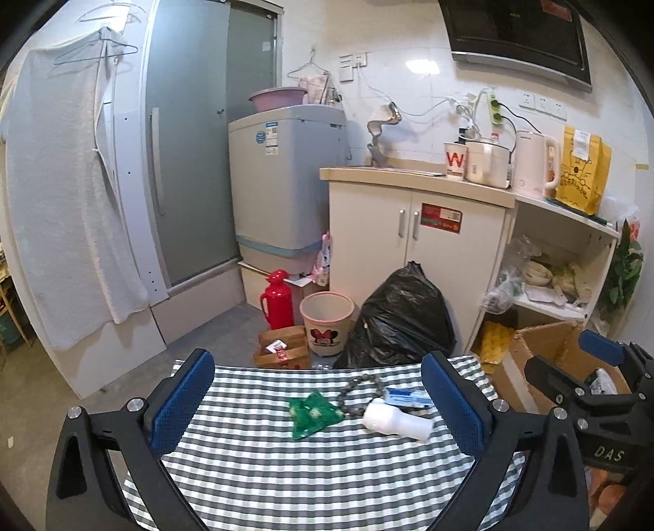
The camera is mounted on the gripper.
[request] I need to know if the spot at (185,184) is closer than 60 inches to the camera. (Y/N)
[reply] Y
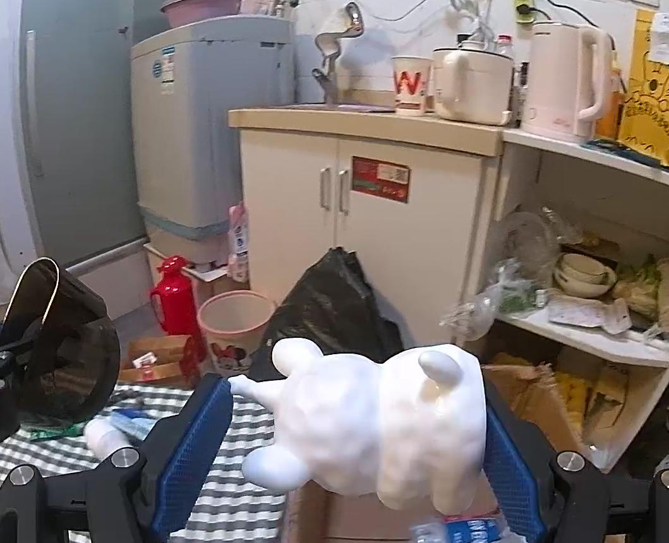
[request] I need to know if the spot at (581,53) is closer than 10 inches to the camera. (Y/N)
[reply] N
